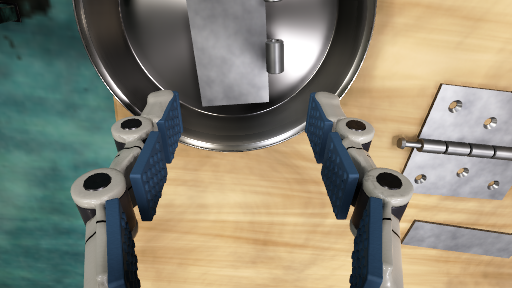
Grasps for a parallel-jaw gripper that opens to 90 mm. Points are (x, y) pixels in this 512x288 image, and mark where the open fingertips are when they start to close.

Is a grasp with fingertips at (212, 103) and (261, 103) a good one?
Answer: No

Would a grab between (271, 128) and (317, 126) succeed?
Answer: No

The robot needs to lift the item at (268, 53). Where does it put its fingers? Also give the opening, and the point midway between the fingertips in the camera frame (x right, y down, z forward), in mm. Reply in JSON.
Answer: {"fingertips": [[246, 55], [299, 53]], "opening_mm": 32, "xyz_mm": [11, -55, 188]}

